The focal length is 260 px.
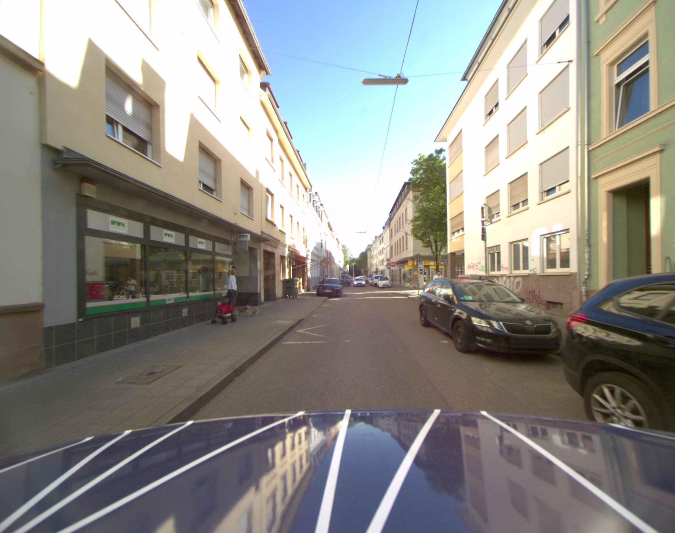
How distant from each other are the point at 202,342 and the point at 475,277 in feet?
43.2

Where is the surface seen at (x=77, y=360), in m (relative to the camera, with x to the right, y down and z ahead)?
(-4.46, 1.63, 4.67)

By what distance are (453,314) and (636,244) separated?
6.27 m

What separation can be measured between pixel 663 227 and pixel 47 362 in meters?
12.0

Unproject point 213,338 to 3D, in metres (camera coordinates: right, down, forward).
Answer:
(-3.21, 1.87, 6.89)

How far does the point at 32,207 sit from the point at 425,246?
2763cm

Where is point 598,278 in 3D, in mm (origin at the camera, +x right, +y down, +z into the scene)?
(7387, 341, 7096)

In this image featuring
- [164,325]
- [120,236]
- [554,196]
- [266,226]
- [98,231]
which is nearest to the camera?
[98,231]

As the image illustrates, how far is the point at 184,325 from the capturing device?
24.7 ft

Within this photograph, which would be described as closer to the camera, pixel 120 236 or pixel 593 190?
pixel 120 236

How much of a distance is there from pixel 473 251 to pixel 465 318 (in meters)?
11.5

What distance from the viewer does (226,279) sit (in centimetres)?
912

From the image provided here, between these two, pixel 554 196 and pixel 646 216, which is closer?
pixel 646 216

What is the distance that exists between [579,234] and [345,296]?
50.5ft

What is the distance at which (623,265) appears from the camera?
22.4 ft

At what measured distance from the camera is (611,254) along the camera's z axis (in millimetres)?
6779

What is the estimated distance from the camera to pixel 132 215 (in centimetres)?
598

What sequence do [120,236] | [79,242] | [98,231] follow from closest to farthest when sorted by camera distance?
[79,242] → [98,231] → [120,236]

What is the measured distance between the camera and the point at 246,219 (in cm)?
1181

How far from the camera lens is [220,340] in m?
6.65

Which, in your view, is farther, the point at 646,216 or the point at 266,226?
the point at 266,226

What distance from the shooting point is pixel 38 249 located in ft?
13.9

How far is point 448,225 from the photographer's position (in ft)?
62.5
